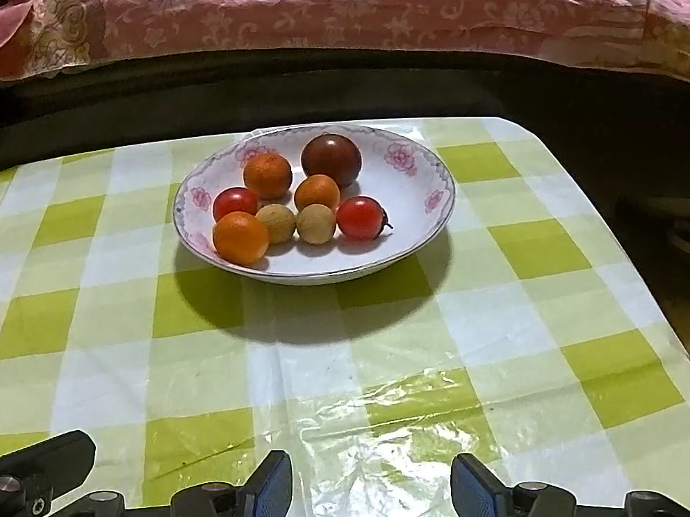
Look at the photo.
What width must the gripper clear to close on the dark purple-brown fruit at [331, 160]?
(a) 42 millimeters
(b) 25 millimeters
(a)
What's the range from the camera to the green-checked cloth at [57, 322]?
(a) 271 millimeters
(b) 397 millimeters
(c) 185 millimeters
(a)
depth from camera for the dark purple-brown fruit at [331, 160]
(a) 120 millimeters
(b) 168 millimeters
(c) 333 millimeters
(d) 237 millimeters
(c)
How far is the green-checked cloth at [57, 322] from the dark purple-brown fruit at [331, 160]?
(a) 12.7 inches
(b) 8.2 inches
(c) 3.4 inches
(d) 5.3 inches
(b)
